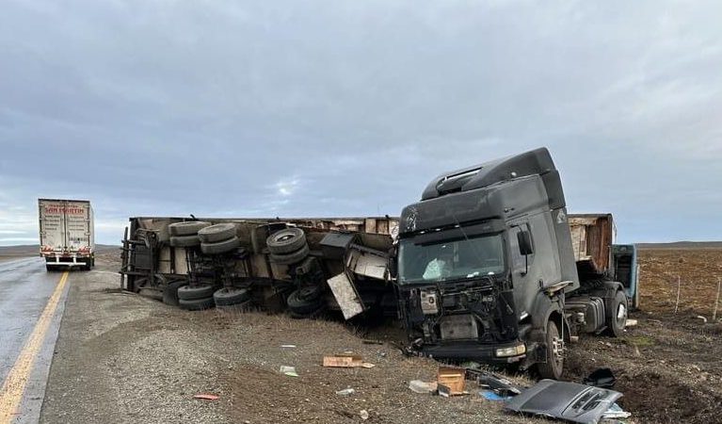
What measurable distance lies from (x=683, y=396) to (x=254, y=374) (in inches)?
215

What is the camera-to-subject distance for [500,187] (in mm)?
8180

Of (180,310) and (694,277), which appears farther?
(694,277)

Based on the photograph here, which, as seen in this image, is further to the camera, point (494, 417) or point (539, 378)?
point (539, 378)

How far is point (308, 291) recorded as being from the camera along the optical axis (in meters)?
11.7

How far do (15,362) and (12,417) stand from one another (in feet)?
7.83

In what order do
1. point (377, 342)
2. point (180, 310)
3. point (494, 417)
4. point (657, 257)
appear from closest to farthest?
point (494, 417), point (377, 342), point (180, 310), point (657, 257)

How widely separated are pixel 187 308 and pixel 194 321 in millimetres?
2411

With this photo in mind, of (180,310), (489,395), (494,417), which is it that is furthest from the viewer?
(180,310)

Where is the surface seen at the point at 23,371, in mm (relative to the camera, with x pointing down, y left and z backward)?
(1860, 3939, -6293)

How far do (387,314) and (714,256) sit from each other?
62.1 metres

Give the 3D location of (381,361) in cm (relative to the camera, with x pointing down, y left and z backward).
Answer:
(213, -30, -771)

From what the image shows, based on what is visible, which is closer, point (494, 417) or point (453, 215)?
point (494, 417)

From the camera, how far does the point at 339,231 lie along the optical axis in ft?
38.2

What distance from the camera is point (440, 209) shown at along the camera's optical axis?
27.6ft

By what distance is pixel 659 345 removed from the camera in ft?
35.8

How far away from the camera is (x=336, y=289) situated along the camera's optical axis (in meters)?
10.9

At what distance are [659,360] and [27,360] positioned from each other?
970 cm

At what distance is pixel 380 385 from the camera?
6188 millimetres

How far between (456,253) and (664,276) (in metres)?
26.1

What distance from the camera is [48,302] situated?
42.9 feet

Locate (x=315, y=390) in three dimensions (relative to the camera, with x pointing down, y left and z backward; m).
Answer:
(1.91, 0.48, -5.79)

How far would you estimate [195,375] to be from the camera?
597cm
